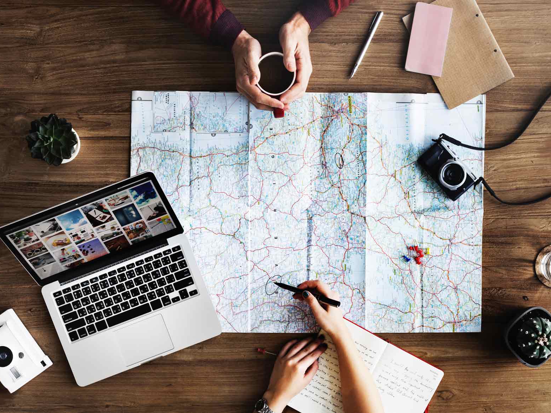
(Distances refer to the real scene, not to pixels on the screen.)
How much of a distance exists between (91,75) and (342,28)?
2.27ft

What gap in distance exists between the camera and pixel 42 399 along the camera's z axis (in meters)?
1.04

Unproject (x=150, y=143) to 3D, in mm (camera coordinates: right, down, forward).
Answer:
(-338, -170, 1053)

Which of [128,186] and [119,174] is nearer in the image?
[128,186]

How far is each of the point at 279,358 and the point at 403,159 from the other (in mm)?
630

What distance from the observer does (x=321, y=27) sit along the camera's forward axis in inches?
41.3

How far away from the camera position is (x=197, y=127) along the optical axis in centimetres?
105

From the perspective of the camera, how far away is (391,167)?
3.46 feet

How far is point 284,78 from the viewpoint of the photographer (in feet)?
3.41

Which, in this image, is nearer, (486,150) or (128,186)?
(128,186)

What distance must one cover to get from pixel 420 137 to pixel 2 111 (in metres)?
1.14

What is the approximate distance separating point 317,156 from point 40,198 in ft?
2.49

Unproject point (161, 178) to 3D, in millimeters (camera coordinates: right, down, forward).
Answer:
(-308, -74, 1049)

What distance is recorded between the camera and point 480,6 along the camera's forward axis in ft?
3.43

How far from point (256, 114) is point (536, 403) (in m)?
1.10

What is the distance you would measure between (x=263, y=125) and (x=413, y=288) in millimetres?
604

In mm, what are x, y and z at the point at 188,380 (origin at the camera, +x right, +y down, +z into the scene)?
(-233, 469, 1045)

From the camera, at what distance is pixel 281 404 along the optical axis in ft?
3.25

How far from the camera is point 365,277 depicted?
3.44 feet

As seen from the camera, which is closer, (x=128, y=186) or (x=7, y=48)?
(x=128, y=186)

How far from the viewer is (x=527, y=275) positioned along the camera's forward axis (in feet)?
3.47
